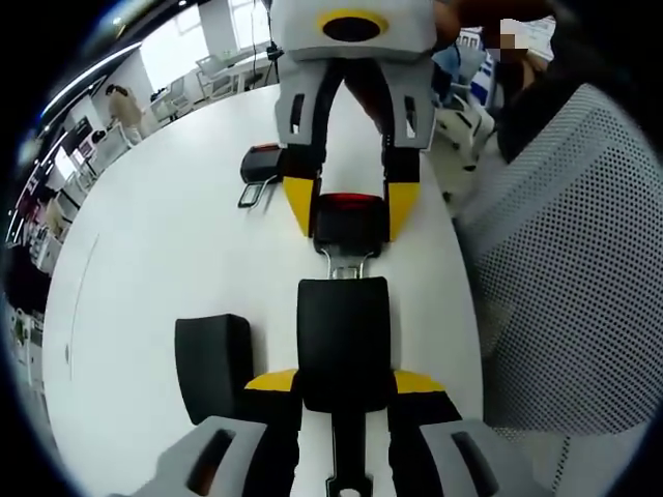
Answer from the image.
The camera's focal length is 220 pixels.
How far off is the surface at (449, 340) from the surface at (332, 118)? approx. 307 mm
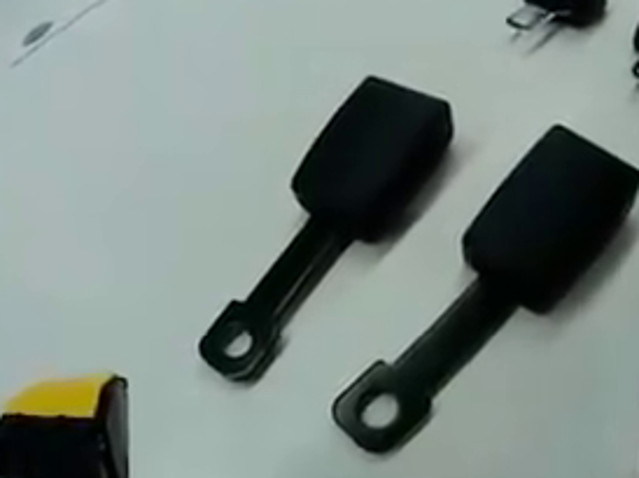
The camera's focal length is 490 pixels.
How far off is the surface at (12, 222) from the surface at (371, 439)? approx. 258 mm
